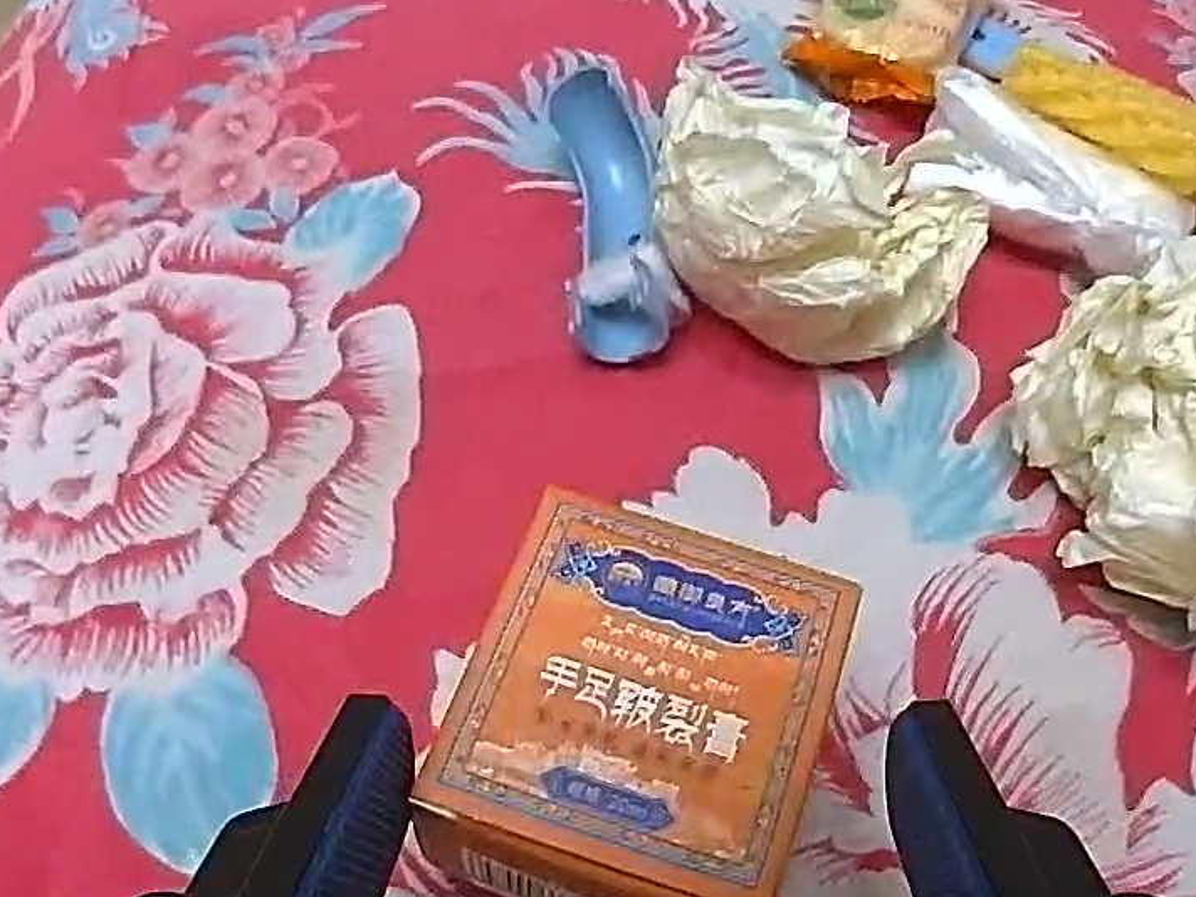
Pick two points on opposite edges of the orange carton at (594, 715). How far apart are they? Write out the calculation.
Physical size ≈ 4.2 cm
Opposite edges: (465, 673), (807, 784)
Size in pixels = √((807 − 465)² + (784 − 673)²) = 360 px
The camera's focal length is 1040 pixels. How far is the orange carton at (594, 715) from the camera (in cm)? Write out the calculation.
Distance = focal length × physical size ÷ size in pixels = 1040 × 4.2 ÷ 360 = 12.1 cm
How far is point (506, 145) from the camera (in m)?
0.252
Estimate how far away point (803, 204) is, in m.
0.178
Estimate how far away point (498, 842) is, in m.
0.112
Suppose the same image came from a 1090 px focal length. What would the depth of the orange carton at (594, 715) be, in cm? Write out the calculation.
Distance = focal length × physical size ÷ size in pixels = 1090 × 4.2 ÷ 360 = 12.7 cm
